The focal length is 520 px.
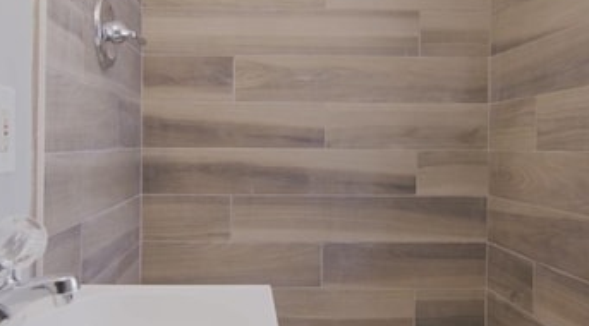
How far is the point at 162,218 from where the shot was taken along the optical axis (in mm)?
1761

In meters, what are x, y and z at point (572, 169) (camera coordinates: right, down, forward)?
(0.72, 0.01, 1.41)

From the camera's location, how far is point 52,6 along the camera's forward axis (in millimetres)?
966

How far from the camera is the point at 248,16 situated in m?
1.75

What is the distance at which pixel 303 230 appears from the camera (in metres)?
1.79

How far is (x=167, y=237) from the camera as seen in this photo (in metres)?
1.76

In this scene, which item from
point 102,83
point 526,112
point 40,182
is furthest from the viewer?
point 526,112

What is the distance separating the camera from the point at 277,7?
1.75 metres

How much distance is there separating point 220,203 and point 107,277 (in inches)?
20.1

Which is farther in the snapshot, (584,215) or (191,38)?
(191,38)

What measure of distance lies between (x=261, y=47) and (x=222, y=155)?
1.29 ft

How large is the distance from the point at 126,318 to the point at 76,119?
18.8 inches

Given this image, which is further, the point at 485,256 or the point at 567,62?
the point at 485,256

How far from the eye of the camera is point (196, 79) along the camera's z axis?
1.75 m

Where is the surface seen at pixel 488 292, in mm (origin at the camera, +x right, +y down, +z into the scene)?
(659, 441, 1853)

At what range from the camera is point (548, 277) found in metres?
1.52

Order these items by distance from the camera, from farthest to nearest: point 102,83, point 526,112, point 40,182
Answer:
point 526,112, point 102,83, point 40,182

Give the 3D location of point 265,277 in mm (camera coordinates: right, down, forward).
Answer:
(-104, 386, 1785)

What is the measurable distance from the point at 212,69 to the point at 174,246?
62 centimetres

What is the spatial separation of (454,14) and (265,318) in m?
1.44

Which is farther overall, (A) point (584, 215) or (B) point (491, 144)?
(B) point (491, 144)

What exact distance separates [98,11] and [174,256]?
2.87ft

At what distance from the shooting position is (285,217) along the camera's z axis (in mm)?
1787
